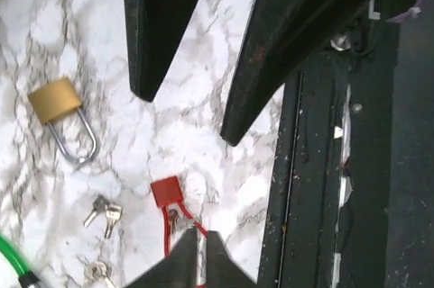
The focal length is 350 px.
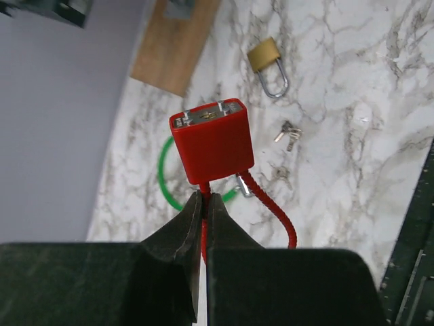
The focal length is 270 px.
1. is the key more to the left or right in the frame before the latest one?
left
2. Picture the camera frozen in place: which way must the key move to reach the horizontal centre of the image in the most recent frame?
left
